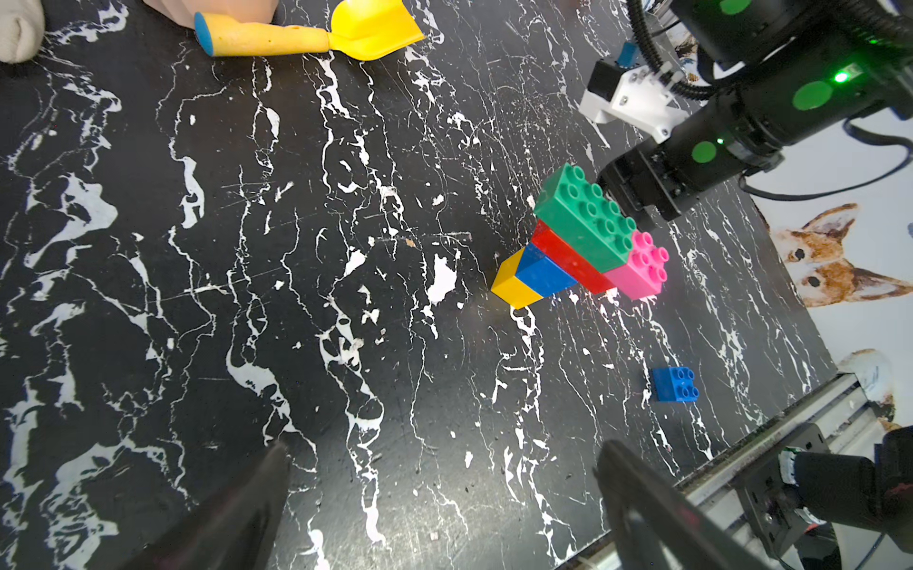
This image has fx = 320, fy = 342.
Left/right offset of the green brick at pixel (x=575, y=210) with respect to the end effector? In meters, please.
right by 0.076
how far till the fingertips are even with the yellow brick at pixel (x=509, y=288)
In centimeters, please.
17.9
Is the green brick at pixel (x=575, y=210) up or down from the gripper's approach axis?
up
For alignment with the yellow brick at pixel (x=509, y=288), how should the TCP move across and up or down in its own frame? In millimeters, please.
right by 54 and down by 43
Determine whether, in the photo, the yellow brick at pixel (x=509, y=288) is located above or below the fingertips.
above
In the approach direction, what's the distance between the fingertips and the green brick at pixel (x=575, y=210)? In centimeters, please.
12.2
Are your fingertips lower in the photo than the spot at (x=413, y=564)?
no
